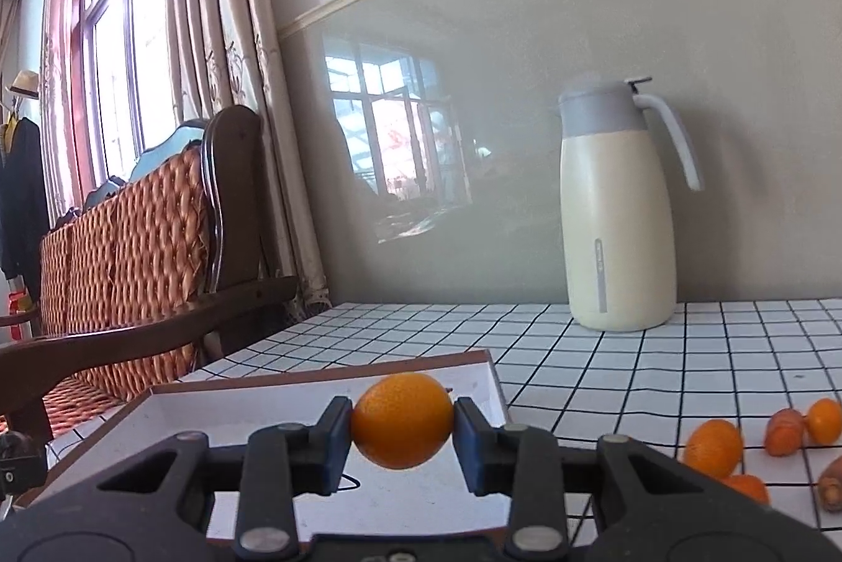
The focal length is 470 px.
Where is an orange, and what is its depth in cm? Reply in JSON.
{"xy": [400, 419], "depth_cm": 12.2}
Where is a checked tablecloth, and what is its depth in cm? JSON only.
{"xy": [663, 366], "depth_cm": 37.8}
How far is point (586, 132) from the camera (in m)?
0.449
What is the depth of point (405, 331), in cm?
62.1
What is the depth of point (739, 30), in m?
0.401
